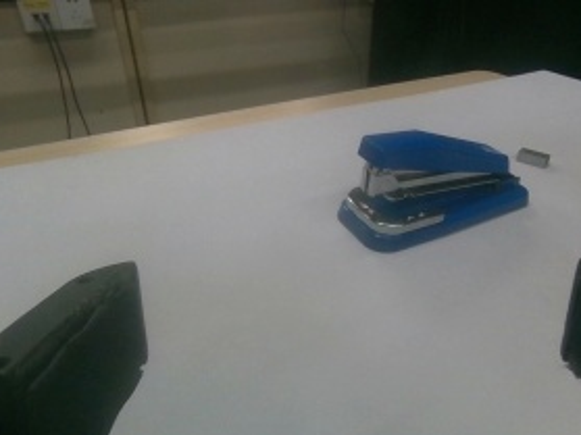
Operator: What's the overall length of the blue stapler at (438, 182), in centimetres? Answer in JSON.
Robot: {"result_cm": 11.3}
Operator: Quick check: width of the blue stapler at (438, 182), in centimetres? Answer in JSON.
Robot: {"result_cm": 6.6}
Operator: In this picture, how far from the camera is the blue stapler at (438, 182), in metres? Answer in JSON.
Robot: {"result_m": 0.292}
